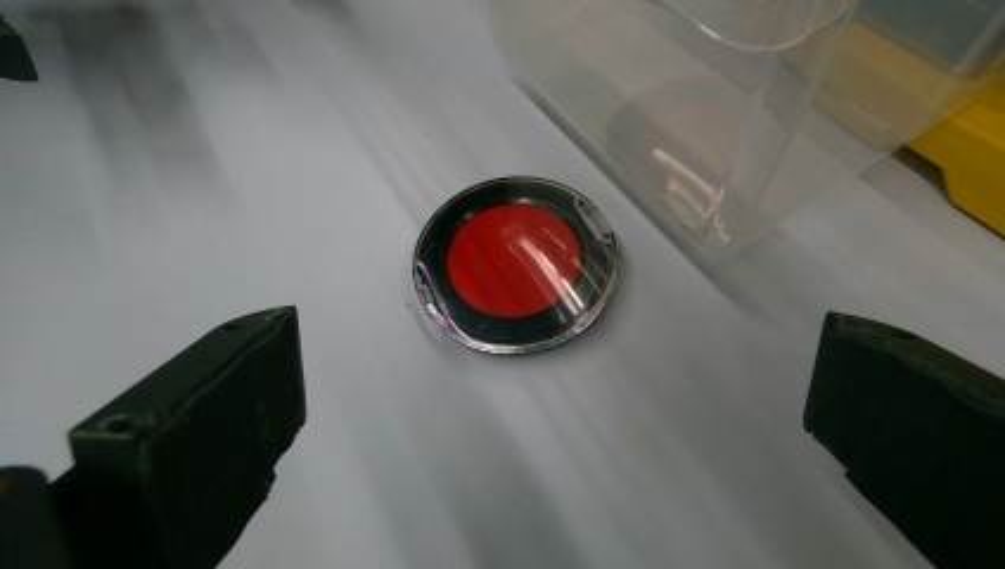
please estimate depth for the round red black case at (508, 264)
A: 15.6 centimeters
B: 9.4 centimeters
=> A
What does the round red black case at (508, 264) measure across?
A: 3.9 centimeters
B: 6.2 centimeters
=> B
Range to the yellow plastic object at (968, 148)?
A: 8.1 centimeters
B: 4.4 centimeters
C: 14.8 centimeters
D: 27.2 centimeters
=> C
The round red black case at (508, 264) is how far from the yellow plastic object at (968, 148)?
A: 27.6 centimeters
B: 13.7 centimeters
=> B
